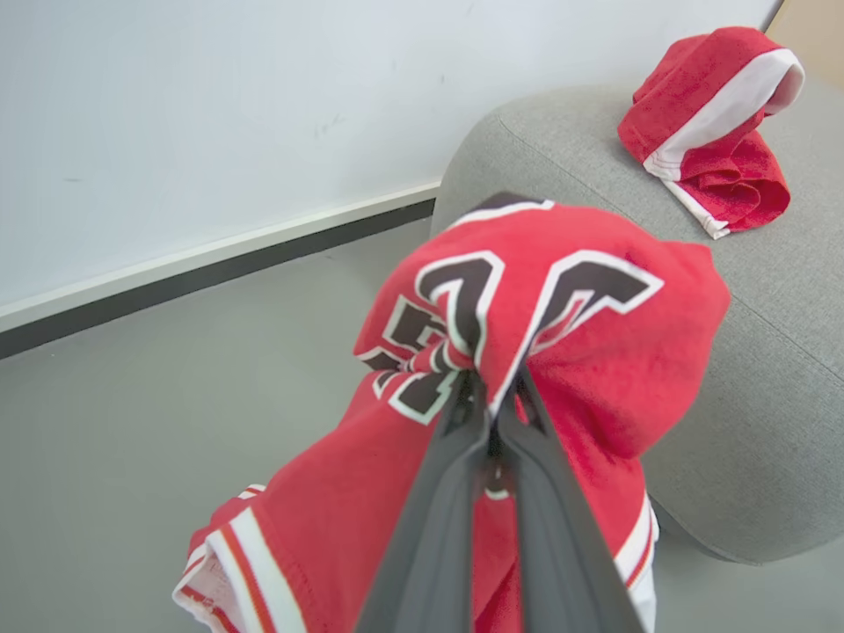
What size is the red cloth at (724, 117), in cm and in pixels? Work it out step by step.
Real size ~ 15.5 cm
Endpoints: (664, 56), (782, 175)
Size in pixels = sqrt((782 - 664)**2 + (175 - 56)**2) = 168 px
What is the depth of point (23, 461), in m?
0.420
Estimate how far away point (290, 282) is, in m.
0.663
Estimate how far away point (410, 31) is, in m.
0.567
